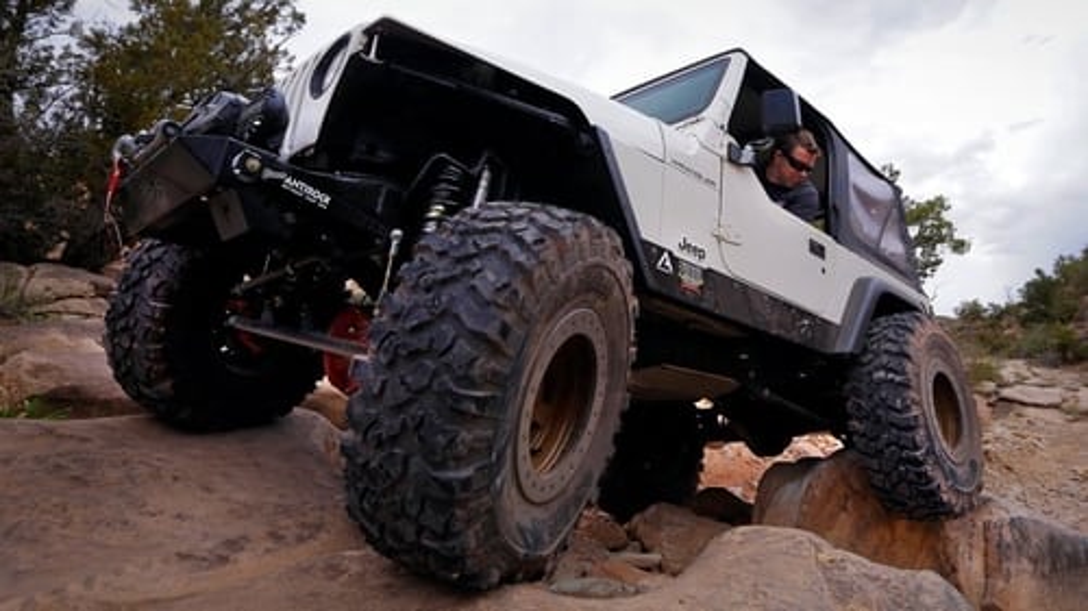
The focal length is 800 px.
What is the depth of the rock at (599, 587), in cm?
214.8
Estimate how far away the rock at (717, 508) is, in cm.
485.5
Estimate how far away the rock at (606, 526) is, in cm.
383.7
